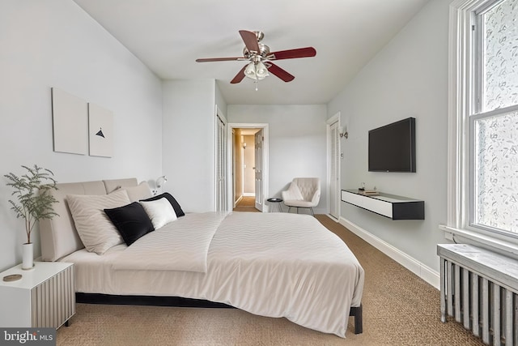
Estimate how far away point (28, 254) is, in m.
1.489
